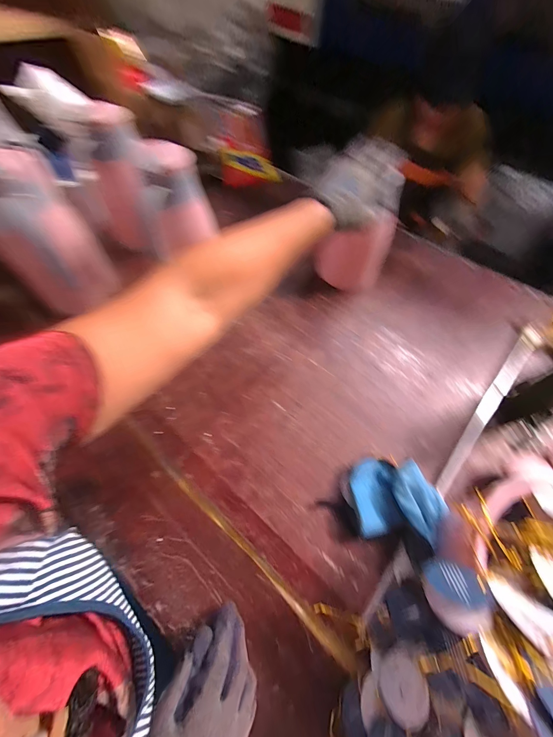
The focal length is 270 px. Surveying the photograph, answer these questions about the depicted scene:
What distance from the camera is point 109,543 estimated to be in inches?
14.61

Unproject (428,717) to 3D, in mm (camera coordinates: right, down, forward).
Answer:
(162, 372, 283)

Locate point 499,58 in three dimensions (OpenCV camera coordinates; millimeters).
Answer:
(1093, -1521, 1303)

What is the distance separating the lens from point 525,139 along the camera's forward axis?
1454 millimetres

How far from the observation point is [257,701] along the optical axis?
0.296 m

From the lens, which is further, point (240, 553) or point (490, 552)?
point (240, 553)

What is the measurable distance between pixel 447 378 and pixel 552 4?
1.875 metres

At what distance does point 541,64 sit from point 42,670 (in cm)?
239.6

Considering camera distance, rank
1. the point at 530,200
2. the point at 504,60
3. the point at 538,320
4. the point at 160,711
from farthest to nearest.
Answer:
the point at 530,200
the point at 504,60
the point at 538,320
the point at 160,711

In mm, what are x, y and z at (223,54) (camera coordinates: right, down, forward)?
(-269, -1613, 1390)

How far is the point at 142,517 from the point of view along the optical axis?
0.388m

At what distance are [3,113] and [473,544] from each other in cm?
116.7

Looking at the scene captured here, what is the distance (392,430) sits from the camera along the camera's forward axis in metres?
0.474

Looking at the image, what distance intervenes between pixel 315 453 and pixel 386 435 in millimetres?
133

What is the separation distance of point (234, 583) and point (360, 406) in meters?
0.332

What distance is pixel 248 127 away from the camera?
2.962 feet

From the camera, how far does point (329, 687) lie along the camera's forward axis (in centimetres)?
30.9

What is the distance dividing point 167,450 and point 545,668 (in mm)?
466

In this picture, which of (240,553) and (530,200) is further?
(530,200)

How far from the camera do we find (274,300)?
61.5cm

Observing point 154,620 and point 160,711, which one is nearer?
point 160,711

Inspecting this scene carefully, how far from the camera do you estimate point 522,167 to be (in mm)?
1529

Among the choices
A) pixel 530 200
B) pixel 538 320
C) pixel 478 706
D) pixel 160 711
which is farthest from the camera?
pixel 530 200
